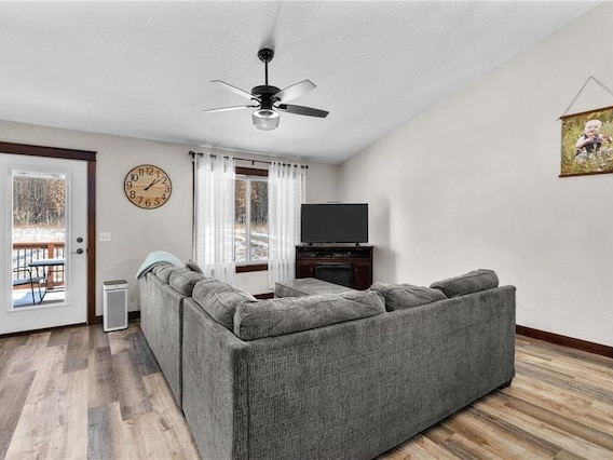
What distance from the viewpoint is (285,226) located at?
5.42 meters

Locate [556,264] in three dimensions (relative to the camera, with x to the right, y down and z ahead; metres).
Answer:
(2.60, 0.36, 3.46)

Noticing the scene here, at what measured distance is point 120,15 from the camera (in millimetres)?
2183

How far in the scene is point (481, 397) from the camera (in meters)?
2.33

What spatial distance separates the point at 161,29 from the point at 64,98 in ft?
4.80

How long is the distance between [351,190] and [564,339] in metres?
3.66

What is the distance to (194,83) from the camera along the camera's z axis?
3.08 m

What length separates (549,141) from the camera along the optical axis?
3.51 meters

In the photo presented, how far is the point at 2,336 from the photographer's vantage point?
3.33 meters

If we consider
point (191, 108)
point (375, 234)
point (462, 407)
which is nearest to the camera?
point (462, 407)

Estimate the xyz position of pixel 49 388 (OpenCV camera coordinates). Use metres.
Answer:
(-1.96, 1.20, 2.34)

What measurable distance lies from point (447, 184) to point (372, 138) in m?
1.49

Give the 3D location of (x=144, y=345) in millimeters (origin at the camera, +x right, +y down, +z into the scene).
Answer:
(-1695, 1195, 3237)

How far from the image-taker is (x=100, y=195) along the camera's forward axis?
3.83m

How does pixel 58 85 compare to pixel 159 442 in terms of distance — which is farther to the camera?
pixel 58 85

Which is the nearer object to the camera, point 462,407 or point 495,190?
point 462,407

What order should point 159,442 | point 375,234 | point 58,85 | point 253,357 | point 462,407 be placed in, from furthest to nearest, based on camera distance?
point 375,234 → point 58,85 → point 462,407 → point 159,442 → point 253,357

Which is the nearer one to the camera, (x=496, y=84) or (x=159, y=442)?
(x=159, y=442)

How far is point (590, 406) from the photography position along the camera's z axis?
228cm

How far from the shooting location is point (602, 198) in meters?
3.18

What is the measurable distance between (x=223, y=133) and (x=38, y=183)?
221 centimetres

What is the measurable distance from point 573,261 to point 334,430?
3220mm

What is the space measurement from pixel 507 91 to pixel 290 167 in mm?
3145
